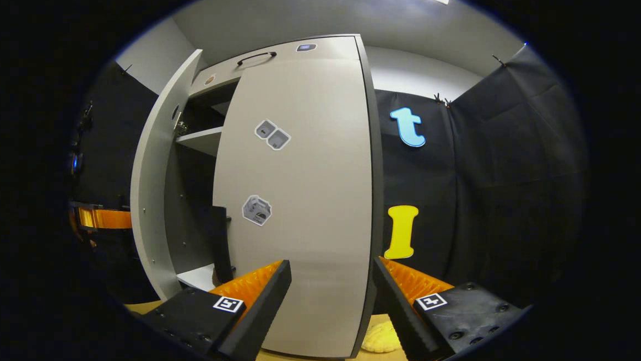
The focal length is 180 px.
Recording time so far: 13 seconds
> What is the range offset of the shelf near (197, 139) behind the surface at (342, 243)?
About 15 centimetres.
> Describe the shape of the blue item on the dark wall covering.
It is shaped like a lowercase letter t.
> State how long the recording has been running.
The recording has been running for 13 seconds.
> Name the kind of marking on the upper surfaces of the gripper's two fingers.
Black-and-white square markers
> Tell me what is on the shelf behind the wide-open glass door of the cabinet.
The open cabinet door isn't glass; it's solid.
